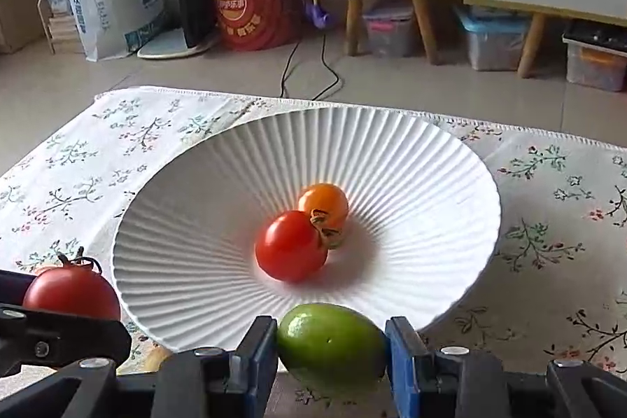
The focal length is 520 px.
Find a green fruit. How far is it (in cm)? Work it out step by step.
Position in the image: (332, 350)
Edges: (332, 304), (332, 395)
Apparent size = 395 - 304 = 91 px
Physical size: about 2.5 cm
Distance = focal length * physical size / apparent size = 520 * 2.5 / 91 = 14.3 cm
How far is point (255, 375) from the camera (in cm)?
10.7
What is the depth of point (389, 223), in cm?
29.5
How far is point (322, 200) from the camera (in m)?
0.291
